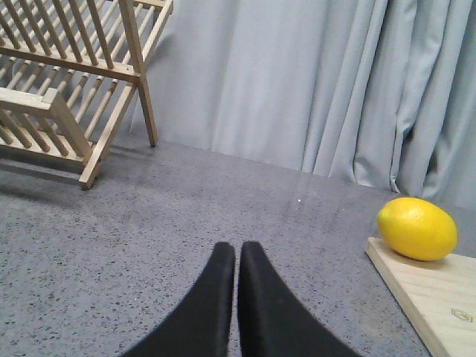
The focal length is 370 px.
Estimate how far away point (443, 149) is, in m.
0.74
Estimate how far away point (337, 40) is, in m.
0.72
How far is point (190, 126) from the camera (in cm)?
78.0
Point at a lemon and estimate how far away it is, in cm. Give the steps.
Location: (417, 228)
Edge pixels: (404, 256), (430, 203)
Apparent size = sqrt((430 - 404)^2 + (256 - 203)^2) = 59 px
Actual size: about 6.4 cm
Distance = focal length * actual size / apparent size = 370 * 6.4 / 59 = 40.1 cm
